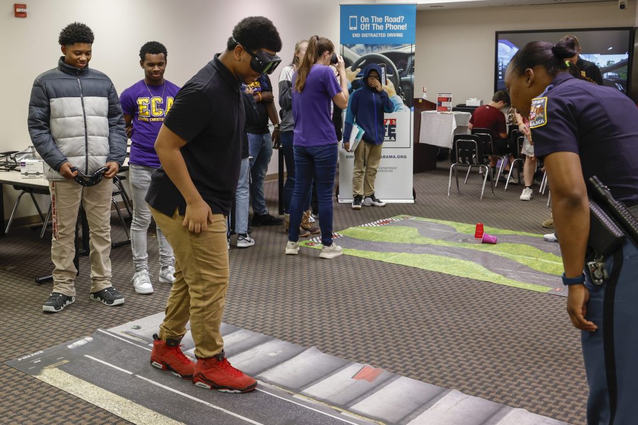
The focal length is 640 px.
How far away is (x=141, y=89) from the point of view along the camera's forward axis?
3.89 meters

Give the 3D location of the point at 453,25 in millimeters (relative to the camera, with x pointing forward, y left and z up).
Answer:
(11594, -2417, 3365)

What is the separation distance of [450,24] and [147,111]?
8.89m

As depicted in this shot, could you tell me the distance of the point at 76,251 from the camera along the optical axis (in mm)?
4156

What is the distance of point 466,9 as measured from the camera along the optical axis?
1145 centimetres

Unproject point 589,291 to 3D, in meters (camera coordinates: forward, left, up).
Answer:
(1.65, -0.70, -0.20)

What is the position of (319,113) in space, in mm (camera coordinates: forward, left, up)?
(4539, -7, 698)

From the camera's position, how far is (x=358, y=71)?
6.94 meters

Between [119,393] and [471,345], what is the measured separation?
1665 millimetres

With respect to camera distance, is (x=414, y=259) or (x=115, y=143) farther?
(x=414, y=259)

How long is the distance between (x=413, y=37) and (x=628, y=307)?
231 inches

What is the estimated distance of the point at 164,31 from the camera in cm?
700

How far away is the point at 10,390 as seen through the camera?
103 inches

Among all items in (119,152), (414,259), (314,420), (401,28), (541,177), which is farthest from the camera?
(541,177)

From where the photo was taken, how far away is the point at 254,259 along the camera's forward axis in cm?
480

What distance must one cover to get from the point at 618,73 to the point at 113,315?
9.91 m

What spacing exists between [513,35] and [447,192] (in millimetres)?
4590

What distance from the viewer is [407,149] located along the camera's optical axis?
23.5 feet

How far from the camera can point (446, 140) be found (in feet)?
31.1

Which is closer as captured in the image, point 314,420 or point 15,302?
point 314,420

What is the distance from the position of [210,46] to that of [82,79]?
4276mm

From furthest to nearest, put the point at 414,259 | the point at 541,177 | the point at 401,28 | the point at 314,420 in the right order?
the point at 541,177
the point at 401,28
the point at 414,259
the point at 314,420

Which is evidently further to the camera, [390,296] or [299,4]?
[299,4]
